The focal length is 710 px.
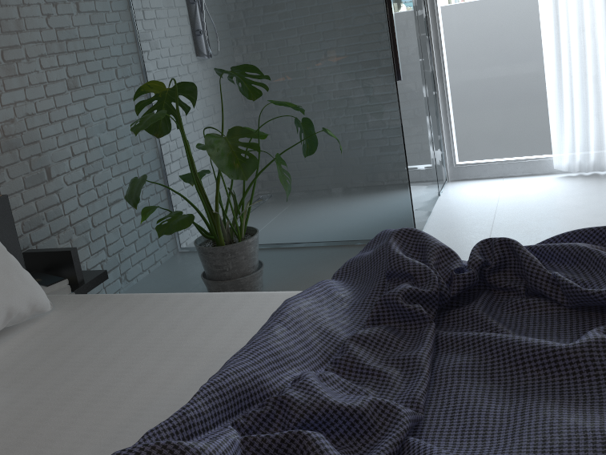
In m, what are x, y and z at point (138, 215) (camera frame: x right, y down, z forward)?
(-0.88, -0.07, 3.78)

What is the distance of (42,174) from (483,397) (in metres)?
2.38

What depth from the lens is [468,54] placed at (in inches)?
177

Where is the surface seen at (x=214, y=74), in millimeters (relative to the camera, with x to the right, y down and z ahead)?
(-473, -823, 3731)

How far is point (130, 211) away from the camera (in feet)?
12.2

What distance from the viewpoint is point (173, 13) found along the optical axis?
369cm

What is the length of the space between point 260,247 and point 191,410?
9.47 feet

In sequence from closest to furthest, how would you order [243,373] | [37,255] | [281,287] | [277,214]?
1. [243,373]
2. [37,255]
3. [281,287]
4. [277,214]

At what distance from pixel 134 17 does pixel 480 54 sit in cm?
217

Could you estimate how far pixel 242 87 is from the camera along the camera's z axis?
10.9 feet

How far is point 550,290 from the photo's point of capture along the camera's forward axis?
1487 millimetres

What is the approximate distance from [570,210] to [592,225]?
0.93ft

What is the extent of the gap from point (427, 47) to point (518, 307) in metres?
3.13

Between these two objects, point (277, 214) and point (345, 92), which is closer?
point (345, 92)

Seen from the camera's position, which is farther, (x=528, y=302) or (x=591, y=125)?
(x=591, y=125)

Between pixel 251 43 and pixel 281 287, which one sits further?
pixel 251 43

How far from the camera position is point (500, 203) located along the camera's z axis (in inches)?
161

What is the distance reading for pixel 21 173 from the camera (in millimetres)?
2947

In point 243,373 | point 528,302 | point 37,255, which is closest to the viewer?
point 243,373

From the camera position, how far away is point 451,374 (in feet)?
4.41

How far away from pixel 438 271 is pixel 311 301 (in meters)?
0.29

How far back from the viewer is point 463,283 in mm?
1554

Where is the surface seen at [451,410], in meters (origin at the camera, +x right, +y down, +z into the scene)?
(0.25, 0.31, 1.26)
